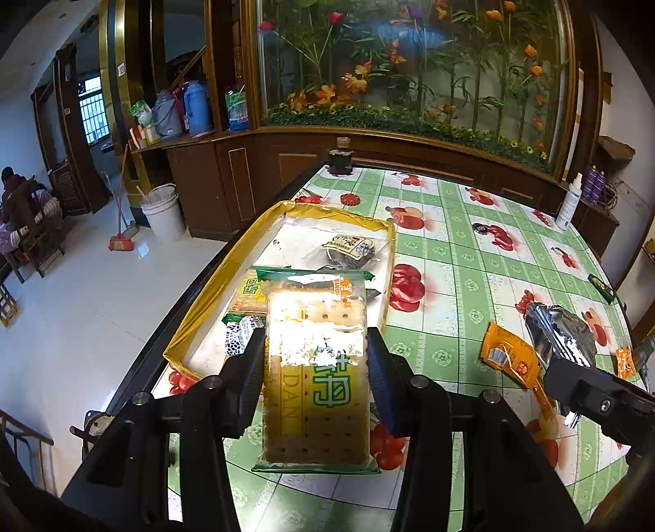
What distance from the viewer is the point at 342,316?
4.47 inches

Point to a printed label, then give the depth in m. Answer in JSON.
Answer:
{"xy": [347, 251], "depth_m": 0.307}

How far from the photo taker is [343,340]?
0.108 m

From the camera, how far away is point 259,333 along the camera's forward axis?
4.33 inches

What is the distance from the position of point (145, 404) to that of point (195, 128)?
1.690 metres

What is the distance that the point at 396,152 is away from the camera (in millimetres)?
1153

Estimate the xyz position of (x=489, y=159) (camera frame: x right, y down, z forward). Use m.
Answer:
(0.912, -0.567, 0.994)

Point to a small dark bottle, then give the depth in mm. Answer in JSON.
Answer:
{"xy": [340, 156], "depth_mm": 584}

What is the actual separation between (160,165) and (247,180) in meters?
0.896

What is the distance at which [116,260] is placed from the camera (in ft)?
5.293

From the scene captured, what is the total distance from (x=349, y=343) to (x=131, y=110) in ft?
6.852

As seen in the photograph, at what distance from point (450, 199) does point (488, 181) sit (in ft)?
2.896

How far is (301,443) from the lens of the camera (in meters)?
0.085

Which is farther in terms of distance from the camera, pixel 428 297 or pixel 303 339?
pixel 428 297

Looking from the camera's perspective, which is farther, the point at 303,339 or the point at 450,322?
the point at 450,322

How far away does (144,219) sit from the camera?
190.8 cm

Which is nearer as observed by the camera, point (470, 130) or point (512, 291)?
point (512, 291)

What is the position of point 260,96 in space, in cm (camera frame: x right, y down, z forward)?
(-31.0, -97.9, 117.1)

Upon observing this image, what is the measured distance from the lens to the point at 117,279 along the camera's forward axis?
1.452m
